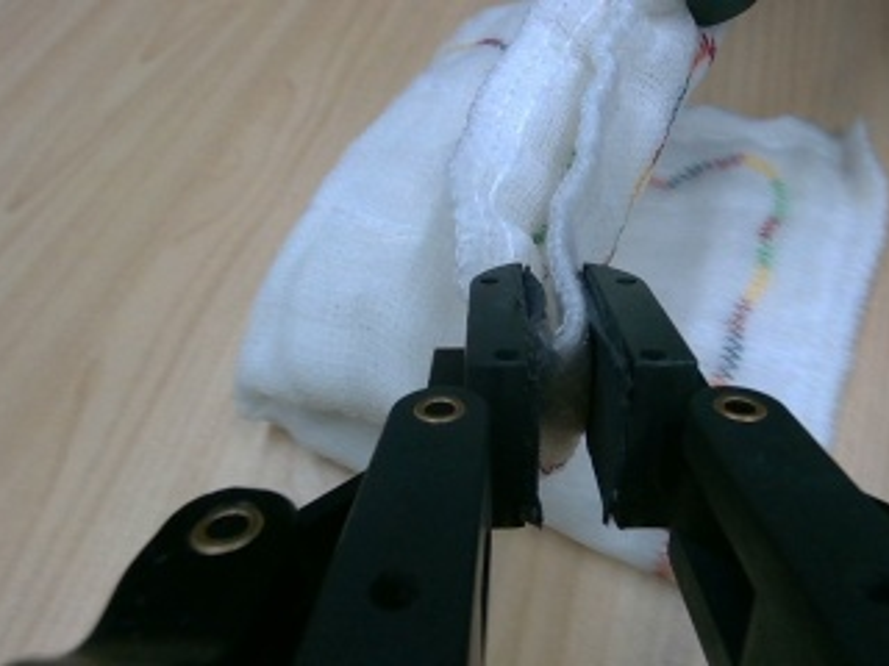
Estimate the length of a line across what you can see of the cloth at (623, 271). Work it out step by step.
True size ≈ 14.3 cm
Opposite edges: (332, 172), (847, 348)
Size in the image = √((847 - 332)² + (348 - 172)²) = 544 px
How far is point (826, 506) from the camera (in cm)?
5.8
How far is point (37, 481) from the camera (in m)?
0.157
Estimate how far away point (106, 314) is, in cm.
17.9
